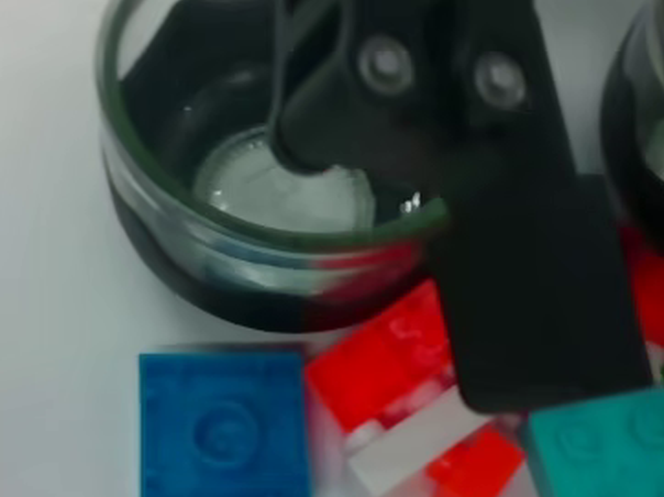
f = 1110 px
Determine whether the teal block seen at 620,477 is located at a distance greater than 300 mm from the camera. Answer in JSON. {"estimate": false}
